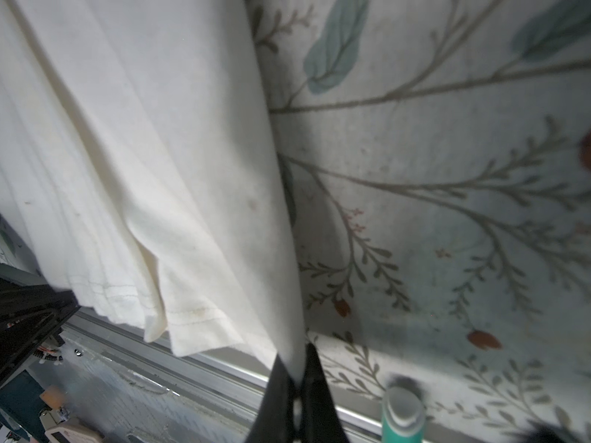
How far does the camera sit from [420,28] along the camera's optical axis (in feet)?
0.162

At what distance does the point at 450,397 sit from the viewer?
0.093 meters

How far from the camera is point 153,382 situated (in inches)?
8.73

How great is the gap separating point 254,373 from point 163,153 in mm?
124

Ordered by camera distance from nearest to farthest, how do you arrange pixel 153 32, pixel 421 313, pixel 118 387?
pixel 153 32 < pixel 421 313 < pixel 118 387

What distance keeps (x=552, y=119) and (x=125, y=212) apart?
0.130m

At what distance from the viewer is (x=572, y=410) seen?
75 mm

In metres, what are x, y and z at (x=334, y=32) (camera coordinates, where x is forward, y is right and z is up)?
(0.055, 0.009, 0.040)

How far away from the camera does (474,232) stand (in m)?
0.063

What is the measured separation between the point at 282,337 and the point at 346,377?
0.166 feet

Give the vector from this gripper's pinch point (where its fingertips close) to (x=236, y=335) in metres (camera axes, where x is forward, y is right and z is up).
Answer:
(0.022, -0.028, -0.002)

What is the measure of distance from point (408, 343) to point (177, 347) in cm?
10.7

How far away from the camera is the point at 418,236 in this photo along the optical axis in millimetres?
69

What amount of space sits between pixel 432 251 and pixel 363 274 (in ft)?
0.074

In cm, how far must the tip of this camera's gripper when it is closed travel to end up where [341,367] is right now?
2.8

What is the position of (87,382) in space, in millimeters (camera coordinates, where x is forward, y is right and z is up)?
(342, -278, -202)

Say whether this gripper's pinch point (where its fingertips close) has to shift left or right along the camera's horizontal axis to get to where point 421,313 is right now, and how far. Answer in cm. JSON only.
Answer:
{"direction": "right", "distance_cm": 4.1}

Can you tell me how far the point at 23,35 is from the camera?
0.081 metres

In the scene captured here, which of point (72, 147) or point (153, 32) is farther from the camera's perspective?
point (72, 147)

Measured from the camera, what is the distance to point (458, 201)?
2.41 inches

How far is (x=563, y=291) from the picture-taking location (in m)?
0.061

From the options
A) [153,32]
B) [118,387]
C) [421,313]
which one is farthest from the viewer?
[118,387]

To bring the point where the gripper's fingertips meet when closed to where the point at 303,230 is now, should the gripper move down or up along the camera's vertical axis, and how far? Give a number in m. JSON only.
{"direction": "up", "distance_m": 0.045}

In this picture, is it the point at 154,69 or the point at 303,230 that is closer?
the point at 154,69

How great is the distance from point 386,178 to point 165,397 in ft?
0.880

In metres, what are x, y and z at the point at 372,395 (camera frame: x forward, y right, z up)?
(0.111, 0.034, -0.072)

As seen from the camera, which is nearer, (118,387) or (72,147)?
(72,147)
